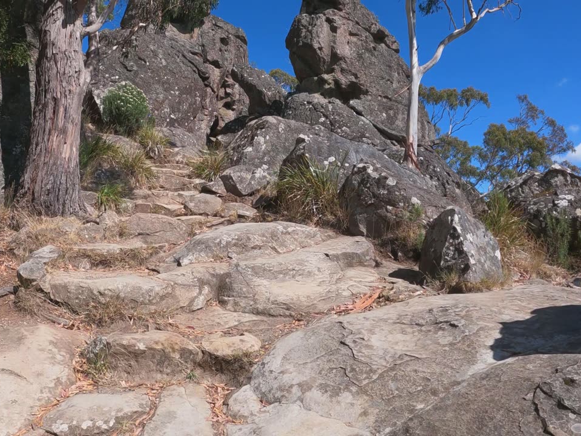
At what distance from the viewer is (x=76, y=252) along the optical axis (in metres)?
6.41

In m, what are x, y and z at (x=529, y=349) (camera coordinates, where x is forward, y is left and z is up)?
(3.97, -1.59, -0.87)

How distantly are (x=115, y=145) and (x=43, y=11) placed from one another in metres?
3.27

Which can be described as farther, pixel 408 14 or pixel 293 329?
pixel 408 14

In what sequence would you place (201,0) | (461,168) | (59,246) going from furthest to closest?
(461,168) > (201,0) > (59,246)

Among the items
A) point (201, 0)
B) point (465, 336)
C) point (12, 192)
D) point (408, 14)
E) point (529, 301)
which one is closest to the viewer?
point (465, 336)

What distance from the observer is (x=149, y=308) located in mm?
5457

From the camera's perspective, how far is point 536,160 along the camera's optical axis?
25.5 metres

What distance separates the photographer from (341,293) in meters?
5.89

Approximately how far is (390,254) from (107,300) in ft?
11.8

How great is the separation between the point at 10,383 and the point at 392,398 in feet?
8.63

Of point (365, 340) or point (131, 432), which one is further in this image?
point (365, 340)

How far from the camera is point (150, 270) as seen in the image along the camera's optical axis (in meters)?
6.43

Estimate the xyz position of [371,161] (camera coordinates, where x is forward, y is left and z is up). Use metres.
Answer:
(8.35, -1.13, 0.79)

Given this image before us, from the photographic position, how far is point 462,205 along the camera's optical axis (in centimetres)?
924

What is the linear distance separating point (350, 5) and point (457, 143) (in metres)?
13.0

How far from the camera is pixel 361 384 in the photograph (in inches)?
154

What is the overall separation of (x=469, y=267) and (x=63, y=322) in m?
3.95

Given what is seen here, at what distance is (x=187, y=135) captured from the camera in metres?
14.1

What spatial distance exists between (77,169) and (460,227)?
16.4 ft

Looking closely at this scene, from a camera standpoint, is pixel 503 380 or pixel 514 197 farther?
pixel 514 197

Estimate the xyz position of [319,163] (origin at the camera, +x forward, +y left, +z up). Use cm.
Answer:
(916, -45, 84)

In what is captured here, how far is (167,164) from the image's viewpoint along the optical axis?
1191 cm
